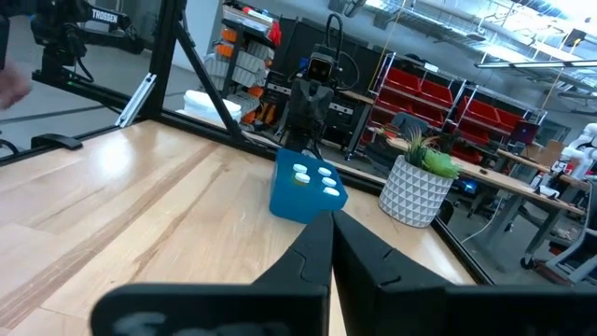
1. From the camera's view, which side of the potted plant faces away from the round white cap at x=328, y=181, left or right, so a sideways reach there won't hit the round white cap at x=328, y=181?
right
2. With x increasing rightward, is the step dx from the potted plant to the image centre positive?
no
